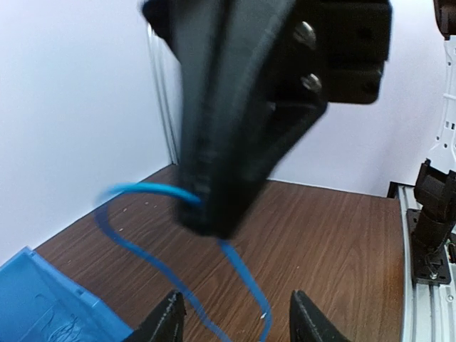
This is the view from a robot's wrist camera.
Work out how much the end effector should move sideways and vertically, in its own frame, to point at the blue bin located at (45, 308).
306 millimetres left, 213 millimetres down
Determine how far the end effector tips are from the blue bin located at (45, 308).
383 millimetres
